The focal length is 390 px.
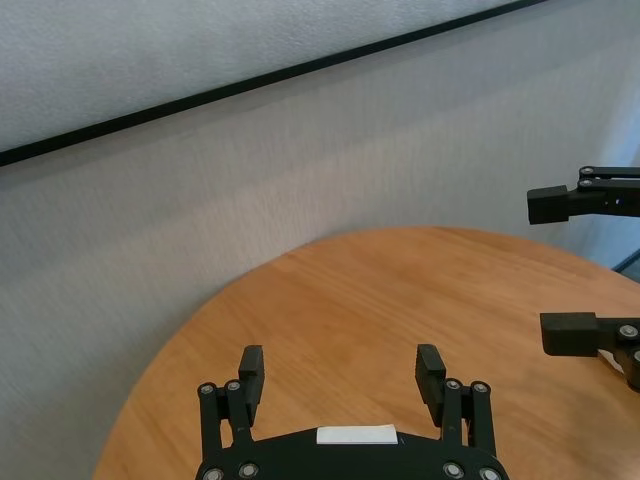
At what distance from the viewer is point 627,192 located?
0.182 meters

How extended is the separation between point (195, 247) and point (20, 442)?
0.327 meters

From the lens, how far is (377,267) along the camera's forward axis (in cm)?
51.7

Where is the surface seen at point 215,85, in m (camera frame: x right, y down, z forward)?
(-0.101, -0.161, 0.396)

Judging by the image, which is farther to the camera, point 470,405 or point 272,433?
point 272,433

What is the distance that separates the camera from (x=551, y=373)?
0.363 metres

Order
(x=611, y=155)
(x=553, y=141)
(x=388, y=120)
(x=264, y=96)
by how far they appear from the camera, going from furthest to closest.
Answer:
(x=611, y=155) → (x=553, y=141) → (x=388, y=120) → (x=264, y=96)

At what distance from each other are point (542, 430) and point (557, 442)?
0.041ft

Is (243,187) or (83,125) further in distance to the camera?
(243,187)

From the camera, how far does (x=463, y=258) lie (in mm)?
506

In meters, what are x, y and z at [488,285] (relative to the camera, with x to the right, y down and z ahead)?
(0.205, 0.049, 0.462)

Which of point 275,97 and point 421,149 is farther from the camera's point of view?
point 421,149

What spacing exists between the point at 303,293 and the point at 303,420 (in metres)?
0.169

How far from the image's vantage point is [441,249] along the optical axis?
52.7 centimetres

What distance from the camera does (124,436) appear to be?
0.376 meters

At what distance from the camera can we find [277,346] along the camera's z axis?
0.438m

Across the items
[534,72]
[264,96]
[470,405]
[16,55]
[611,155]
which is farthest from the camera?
[611,155]

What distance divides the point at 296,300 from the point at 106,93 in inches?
11.76

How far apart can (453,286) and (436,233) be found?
4.30 inches

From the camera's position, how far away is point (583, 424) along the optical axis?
323 mm

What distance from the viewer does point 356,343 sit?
42.4 centimetres

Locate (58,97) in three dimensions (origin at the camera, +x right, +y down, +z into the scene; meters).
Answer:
(-0.220, -0.125, 0.332)

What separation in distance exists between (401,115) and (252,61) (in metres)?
0.250
